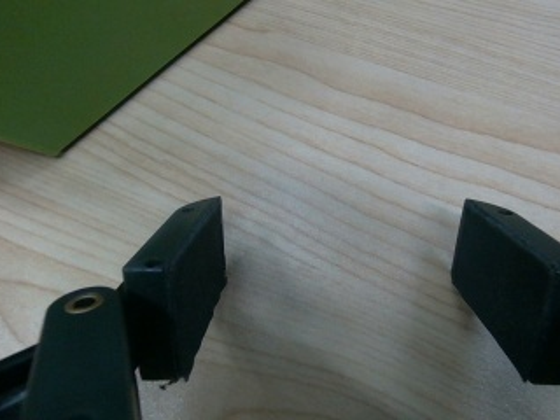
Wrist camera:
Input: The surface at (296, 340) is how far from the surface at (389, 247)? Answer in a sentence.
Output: The segment joining the surface at (389, 247) and the surface at (296, 340) has a length of 3.7 centimetres.
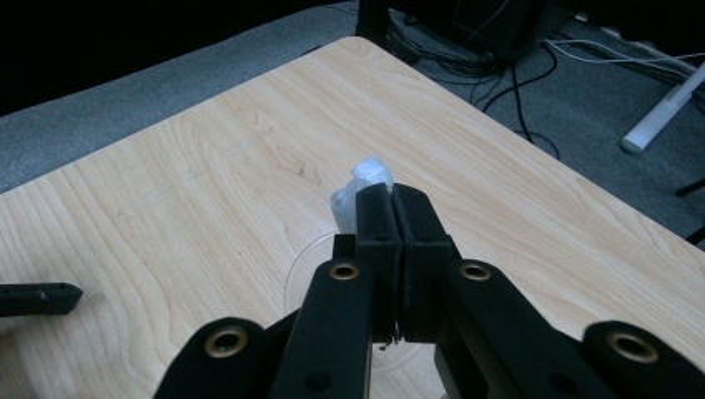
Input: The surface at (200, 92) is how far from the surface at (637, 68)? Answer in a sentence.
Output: The segment joining the surface at (637, 68) and the surface at (200, 92) has a length of 185.4 centimetres.
